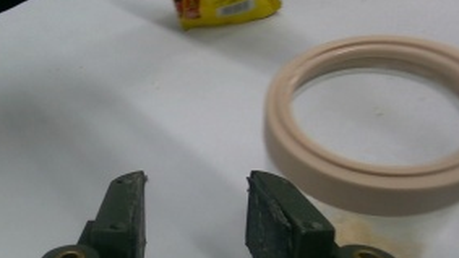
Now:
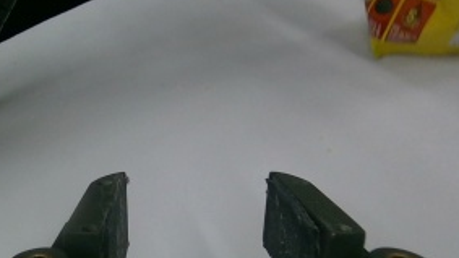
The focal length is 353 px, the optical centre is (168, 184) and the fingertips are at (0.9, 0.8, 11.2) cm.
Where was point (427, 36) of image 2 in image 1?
[204, 12]
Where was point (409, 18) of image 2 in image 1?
[191, 2]
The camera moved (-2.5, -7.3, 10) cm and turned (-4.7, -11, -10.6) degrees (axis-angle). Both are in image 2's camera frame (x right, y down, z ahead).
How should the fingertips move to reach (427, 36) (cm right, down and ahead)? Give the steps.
Same point in image 1: (204, 12)
Lens distortion: small
Corrected for the turn = (204, 12) rotated by (4.7, 11, 10.6) degrees = (315, -18)
Parallax in x = 315 - 427 = -112 px
Pixels from centre = 315 - 168 = 147 px
Depth = (focal length × move right - pixels from centre × move ahead) / parallax = (353 × (-2.5) - 147 × 10) / (-112) = (-882.5 - 1470) / (-112) = -2352.5 / (-112) = 21.0 cm
Right of the camera ≈ 15.6 cm
Down from the camera ≈ -8.9 cm
From the fingertips = (right, down, depth) - fingertips = (15.6, -8.9, 21.0) - (0.9, 0.8, 11.2) = (14.7, -9.7, 9.8) cm
If I closed now, would that point be between the fingertips? no
